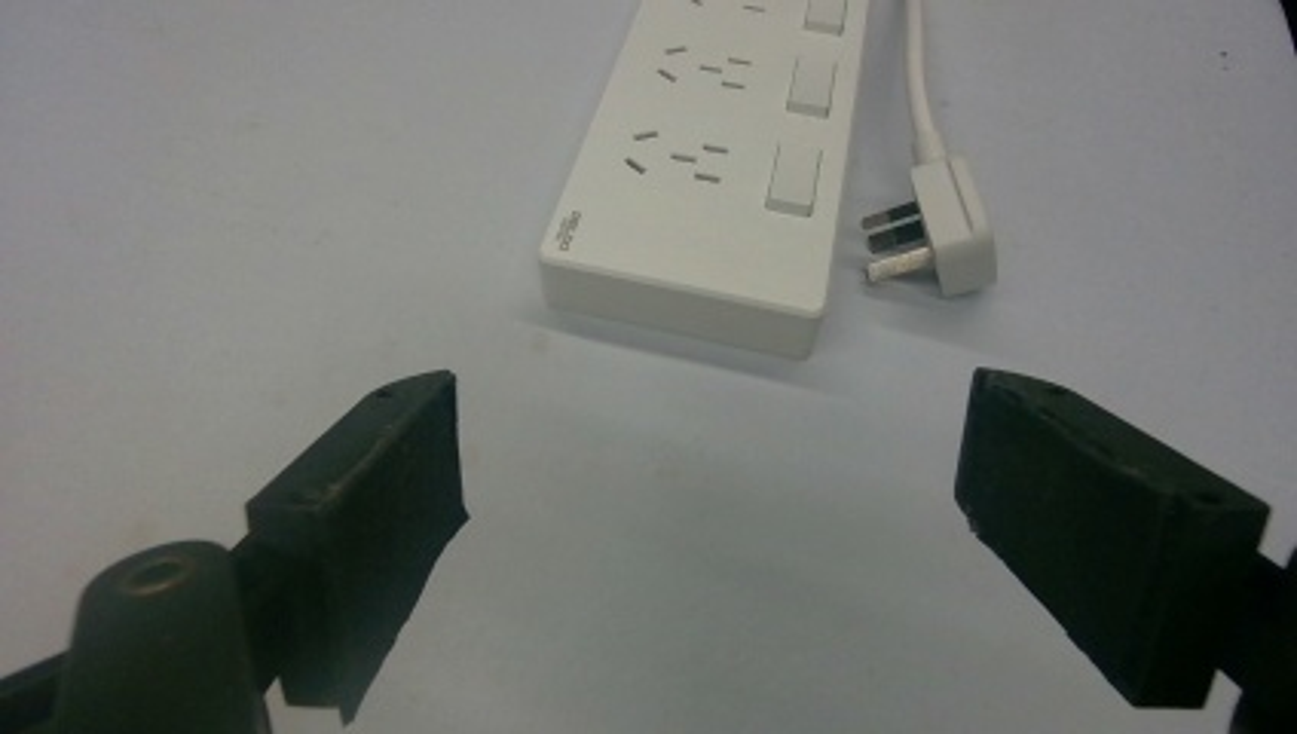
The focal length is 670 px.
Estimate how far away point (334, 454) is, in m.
0.073
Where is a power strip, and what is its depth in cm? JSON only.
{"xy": [689, 237], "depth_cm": 19.9}
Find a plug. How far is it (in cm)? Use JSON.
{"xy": [931, 233], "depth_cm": 19.3}
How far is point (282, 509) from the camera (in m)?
0.064
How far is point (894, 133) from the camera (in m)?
0.254
